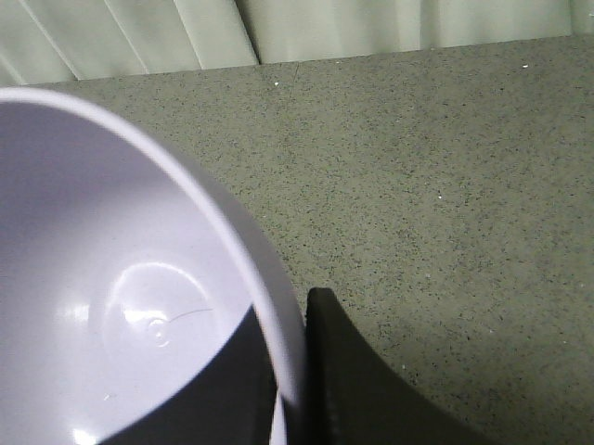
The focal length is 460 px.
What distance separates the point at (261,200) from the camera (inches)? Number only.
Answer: 21
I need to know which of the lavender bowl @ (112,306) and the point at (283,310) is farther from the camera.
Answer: lavender bowl @ (112,306)
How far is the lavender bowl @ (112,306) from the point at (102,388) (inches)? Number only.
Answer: 1
